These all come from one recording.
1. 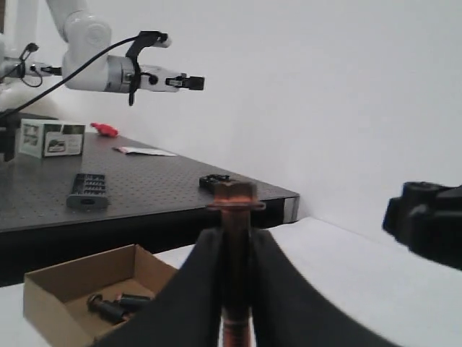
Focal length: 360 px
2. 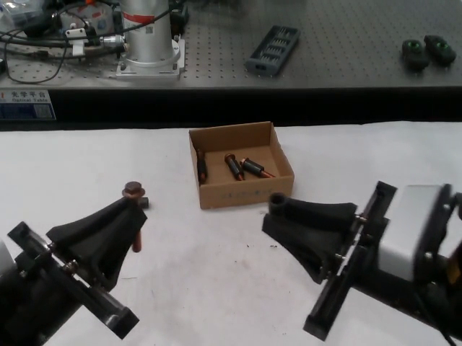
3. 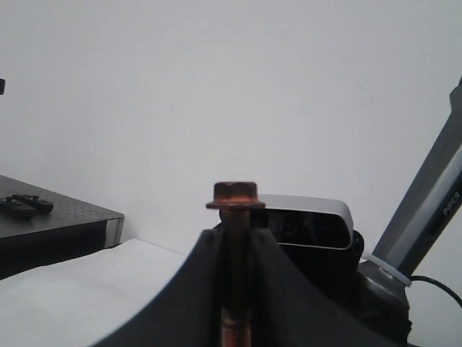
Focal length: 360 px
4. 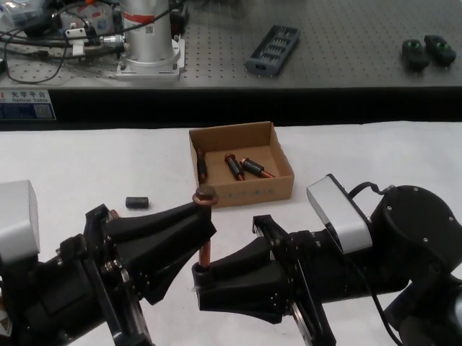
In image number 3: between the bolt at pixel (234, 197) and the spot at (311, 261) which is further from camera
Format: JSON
{"value": "spot at (311, 261)"}

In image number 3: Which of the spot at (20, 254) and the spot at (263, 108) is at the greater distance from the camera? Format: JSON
{"value": "spot at (263, 108)"}

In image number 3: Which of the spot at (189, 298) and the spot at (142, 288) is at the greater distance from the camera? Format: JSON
{"value": "spot at (142, 288)"}

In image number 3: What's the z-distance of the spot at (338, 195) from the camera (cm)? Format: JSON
{"value_cm": 76.0}

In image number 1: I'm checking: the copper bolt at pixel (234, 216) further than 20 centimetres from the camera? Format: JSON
{"value": false}

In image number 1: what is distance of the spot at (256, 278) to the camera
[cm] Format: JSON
{"value_cm": 9.4}

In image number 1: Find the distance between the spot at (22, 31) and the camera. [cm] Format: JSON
{"value_cm": 273.2}

